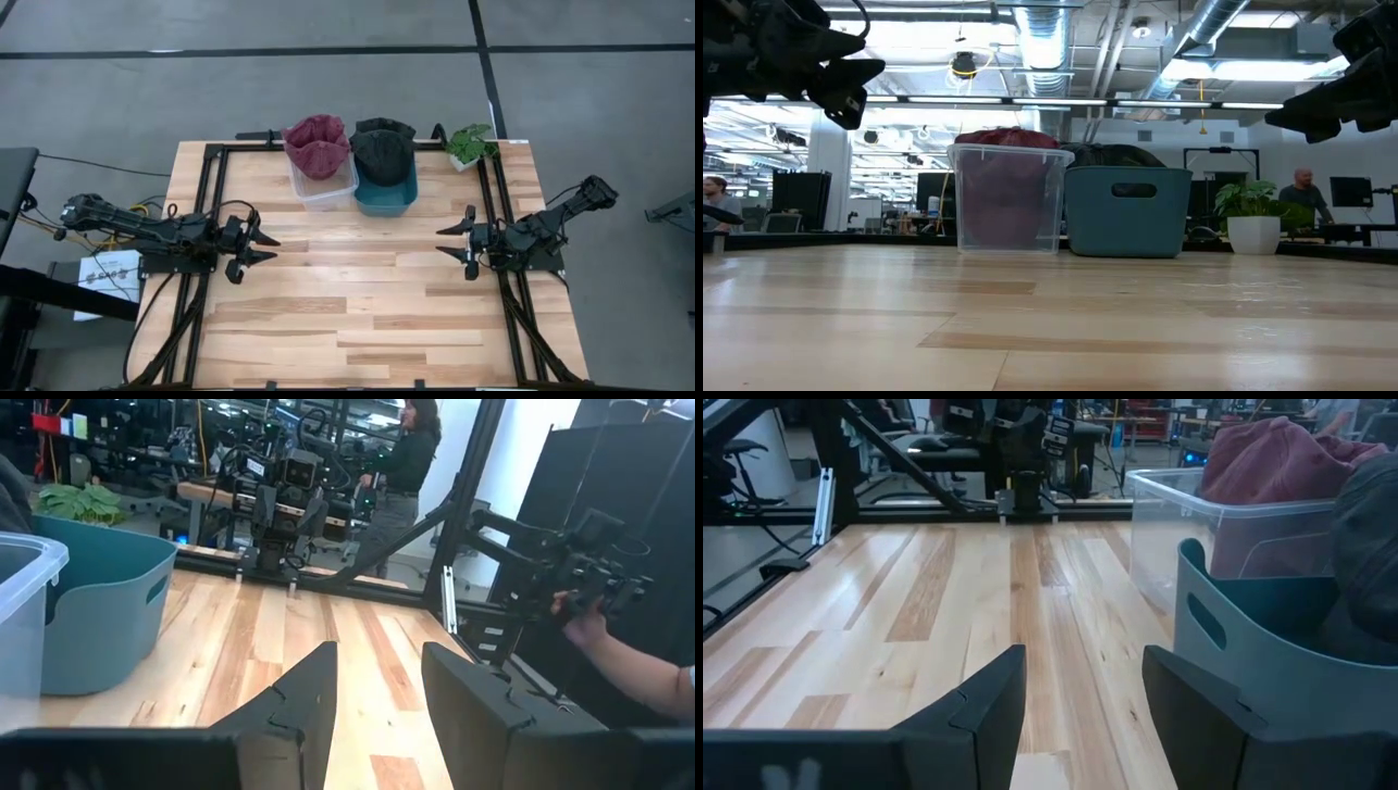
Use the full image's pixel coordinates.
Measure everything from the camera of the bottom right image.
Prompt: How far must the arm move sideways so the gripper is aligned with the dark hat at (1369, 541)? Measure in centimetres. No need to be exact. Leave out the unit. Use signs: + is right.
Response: +24

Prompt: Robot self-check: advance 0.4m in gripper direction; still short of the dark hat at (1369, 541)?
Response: no

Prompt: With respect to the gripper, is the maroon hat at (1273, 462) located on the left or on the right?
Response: right

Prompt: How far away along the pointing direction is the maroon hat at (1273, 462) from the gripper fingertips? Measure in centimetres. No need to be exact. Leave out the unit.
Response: 29

